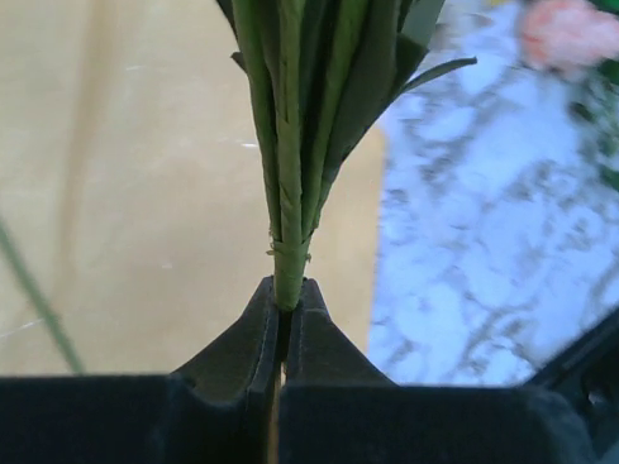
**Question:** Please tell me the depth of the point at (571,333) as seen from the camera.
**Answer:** 582 mm

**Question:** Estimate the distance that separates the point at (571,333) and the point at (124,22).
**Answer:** 566 mm

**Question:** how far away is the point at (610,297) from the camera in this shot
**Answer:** 622 mm

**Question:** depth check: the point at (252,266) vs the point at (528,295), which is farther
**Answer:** the point at (528,295)

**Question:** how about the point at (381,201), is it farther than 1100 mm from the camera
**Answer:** no

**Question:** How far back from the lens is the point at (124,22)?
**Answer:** 327 mm

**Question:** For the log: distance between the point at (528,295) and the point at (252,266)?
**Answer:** 331 mm

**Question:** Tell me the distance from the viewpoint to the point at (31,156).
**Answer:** 303 mm

